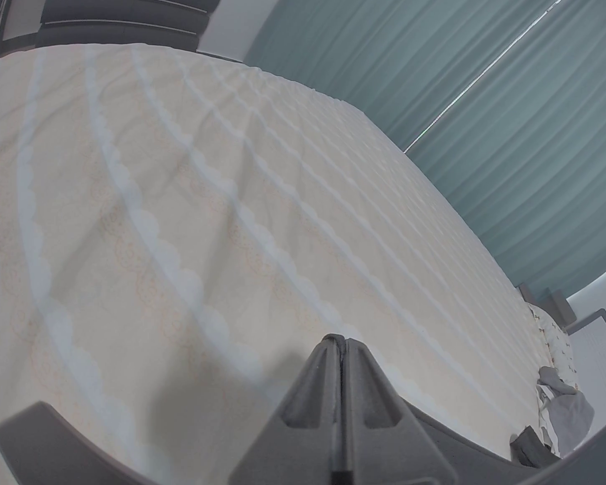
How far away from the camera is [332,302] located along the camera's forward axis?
18.9 cm

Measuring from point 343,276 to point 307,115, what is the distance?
1.367 feet

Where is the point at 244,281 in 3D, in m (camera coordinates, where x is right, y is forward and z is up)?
(-0.043, 0.158, -0.028)

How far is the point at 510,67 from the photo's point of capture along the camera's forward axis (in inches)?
23.40

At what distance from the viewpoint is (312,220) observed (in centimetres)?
24.0

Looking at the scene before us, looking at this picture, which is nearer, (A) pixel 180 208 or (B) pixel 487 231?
(A) pixel 180 208

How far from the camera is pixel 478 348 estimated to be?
27.3 cm

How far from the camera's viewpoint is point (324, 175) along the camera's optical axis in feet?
1.052

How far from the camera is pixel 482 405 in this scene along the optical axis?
19.5cm

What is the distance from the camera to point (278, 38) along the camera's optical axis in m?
1.357

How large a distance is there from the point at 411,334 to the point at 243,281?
189mm

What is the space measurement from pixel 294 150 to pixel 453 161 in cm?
119.5

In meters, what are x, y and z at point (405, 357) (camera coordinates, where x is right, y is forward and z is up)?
(0.101, 0.191, -0.120)

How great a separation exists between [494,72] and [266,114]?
131.7cm

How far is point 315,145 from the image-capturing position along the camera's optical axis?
375mm

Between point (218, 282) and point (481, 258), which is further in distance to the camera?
point (481, 258)

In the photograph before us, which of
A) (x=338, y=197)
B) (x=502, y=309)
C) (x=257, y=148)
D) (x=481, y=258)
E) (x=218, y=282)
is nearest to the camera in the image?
(x=218, y=282)

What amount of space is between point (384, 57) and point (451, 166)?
0.812 m

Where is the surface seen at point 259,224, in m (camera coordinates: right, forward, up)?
(-0.039, 0.196, 0.016)

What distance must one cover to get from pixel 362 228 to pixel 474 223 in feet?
4.164

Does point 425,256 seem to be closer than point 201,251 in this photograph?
No

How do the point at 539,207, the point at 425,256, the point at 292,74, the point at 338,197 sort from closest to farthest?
the point at 338,197 → the point at 425,256 → the point at 539,207 → the point at 292,74

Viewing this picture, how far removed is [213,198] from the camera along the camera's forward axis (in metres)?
0.182
